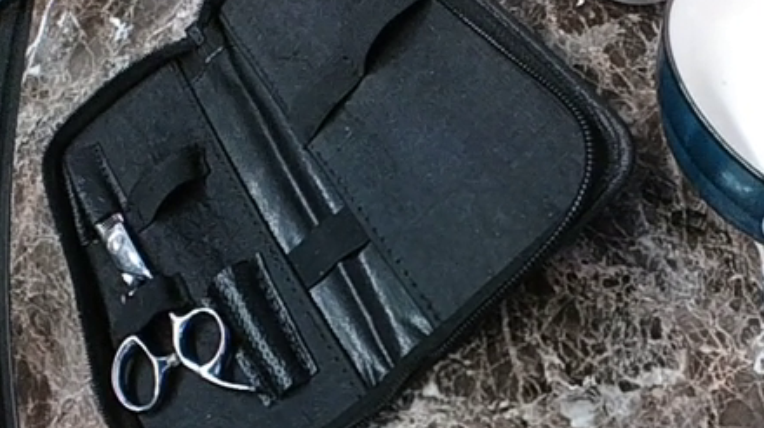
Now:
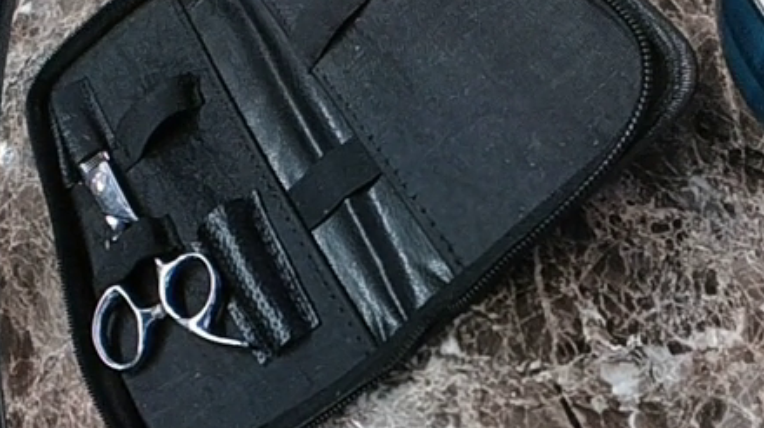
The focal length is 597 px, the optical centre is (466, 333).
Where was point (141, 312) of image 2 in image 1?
[158, 360]
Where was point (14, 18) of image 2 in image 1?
[24, 79]
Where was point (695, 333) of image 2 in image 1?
[642, 372]
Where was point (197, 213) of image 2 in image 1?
[206, 272]
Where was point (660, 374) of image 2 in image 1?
[612, 409]
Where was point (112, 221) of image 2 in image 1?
[127, 278]
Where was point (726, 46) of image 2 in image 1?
[664, 123]
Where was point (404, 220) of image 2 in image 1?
[390, 280]
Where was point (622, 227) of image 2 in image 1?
[577, 283]
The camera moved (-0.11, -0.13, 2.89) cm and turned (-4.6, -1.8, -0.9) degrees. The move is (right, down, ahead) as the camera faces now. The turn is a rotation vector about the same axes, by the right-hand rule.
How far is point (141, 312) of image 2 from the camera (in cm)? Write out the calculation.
Match in image 1: (158, 360)
Lens distortion: too large to triangulate
Depth ≈ 18.2 cm
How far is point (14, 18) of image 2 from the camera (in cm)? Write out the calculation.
Match in image 1: (24, 79)
Lens distortion: too large to triangulate
Depth ≈ 25.2 cm
